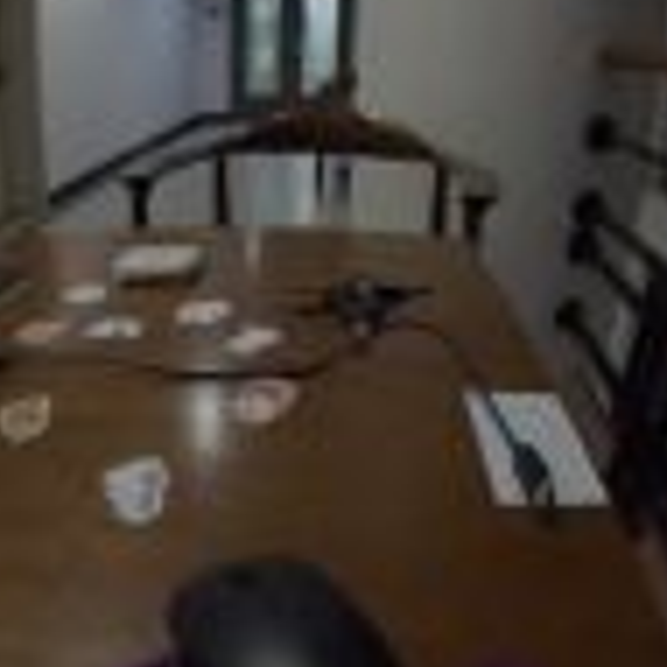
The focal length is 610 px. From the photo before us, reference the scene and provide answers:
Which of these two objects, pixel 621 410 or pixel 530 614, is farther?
pixel 621 410

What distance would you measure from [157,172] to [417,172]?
803 millimetres

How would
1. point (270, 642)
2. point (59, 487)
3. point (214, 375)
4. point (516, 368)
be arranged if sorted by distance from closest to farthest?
point (270, 642)
point (59, 487)
point (214, 375)
point (516, 368)

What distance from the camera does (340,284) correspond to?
49.3 cm

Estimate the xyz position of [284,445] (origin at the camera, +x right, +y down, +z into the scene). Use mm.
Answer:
(-25, 57, 309)

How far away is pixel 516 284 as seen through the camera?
1.503 m

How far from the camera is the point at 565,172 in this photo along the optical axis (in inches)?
53.73

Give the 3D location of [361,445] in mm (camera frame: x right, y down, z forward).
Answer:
(15, 57, 312)

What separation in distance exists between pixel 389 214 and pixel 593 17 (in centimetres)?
80.4

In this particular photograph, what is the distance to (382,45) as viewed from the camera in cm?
152.4

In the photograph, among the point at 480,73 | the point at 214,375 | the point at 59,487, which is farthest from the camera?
the point at 480,73

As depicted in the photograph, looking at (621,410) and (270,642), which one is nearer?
(270,642)

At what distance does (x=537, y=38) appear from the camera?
1235mm

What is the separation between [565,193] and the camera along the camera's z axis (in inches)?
54.61

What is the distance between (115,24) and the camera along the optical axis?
4231mm

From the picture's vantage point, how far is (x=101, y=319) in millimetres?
443

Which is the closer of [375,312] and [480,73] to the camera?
[375,312]

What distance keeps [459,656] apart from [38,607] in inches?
6.50

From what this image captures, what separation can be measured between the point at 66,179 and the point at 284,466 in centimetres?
422.2

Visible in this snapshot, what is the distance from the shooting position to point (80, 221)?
11.171 feet

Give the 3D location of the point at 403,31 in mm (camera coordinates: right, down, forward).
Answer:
(176, -790, 1441)

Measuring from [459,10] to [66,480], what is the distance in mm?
1398

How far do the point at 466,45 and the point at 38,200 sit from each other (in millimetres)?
3069
